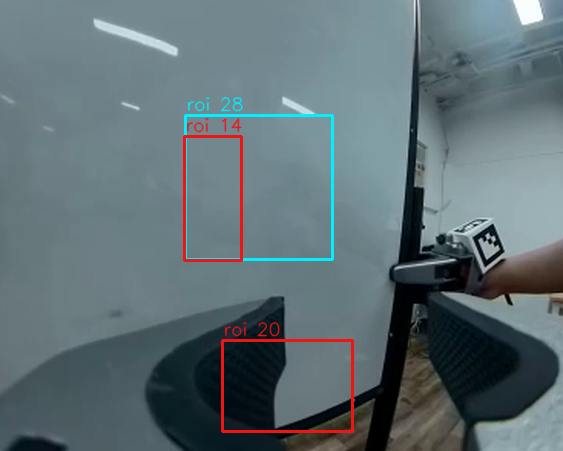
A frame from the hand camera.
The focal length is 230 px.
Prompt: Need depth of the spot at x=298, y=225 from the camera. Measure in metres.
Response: About 0.24 metres.

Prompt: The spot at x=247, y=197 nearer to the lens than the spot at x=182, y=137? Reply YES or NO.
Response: NO.

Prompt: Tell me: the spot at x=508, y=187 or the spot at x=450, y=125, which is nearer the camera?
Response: The spot at x=508, y=187.

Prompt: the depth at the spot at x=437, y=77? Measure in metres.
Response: About 2.11 metres.

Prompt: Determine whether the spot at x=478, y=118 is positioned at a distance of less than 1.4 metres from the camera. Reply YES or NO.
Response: NO.

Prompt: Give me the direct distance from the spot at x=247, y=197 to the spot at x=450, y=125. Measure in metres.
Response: About 3.78 metres.

